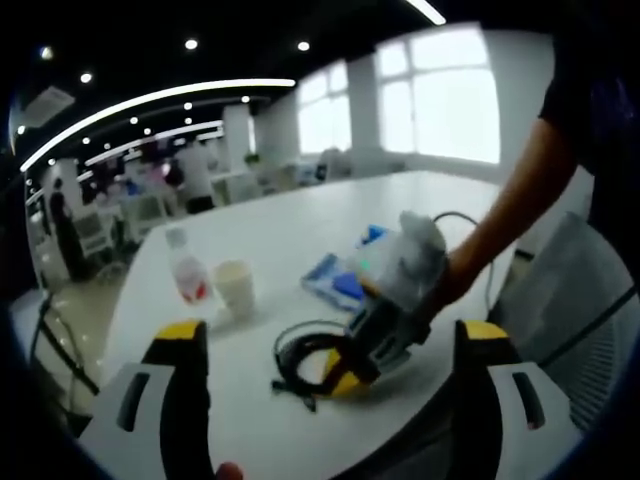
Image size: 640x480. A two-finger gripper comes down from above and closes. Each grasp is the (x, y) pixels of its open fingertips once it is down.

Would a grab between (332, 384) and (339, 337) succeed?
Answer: No

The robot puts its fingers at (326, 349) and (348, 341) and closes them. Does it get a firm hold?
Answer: Yes

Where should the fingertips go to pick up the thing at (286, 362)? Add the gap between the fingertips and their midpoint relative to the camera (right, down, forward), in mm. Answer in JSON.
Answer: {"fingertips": [[313, 360], [356, 349]], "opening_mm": 53, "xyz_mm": [9, 141, 223]}

